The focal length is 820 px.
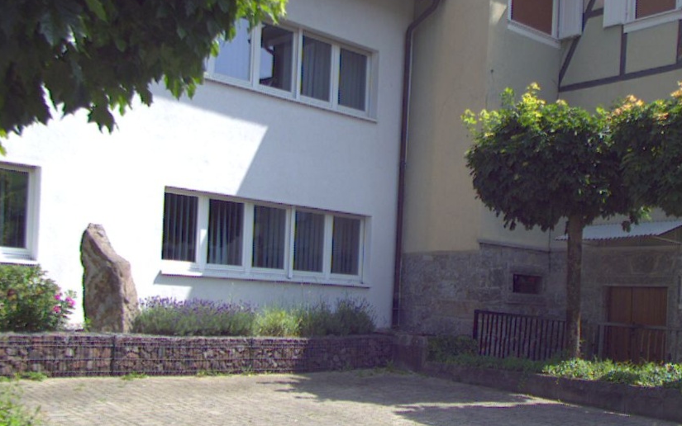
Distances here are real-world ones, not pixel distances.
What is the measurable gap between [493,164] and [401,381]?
3.02 metres

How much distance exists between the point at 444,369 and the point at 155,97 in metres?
8.34

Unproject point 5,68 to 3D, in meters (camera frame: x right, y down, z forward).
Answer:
(-1.21, -0.49, 3.02)

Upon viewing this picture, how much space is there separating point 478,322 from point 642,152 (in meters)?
5.07

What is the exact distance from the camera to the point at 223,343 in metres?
10.8

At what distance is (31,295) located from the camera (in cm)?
951

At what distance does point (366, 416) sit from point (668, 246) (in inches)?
284

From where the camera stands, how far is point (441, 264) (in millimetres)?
14410

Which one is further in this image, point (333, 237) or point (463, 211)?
point (333, 237)

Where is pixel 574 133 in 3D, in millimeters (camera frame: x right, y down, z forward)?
(2848, -921, 10156)

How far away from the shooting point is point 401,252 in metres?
15.0

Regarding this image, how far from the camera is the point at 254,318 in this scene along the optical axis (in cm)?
1248

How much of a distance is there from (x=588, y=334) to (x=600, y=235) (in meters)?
1.97

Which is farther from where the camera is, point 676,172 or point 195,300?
point 195,300

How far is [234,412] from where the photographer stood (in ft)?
25.9

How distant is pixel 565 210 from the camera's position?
10.5 m

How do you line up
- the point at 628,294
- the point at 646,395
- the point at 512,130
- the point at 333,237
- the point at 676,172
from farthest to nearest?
the point at 333,237, the point at 628,294, the point at 512,130, the point at 646,395, the point at 676,172

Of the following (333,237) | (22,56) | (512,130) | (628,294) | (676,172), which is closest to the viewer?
(22,56)

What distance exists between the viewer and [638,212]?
11.3 m

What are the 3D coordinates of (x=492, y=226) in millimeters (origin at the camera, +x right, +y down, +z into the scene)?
(2546, 237, 13873)

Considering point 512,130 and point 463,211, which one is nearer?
point 512,130

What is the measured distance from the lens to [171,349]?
10.2 meters

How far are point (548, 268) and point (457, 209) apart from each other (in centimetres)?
211
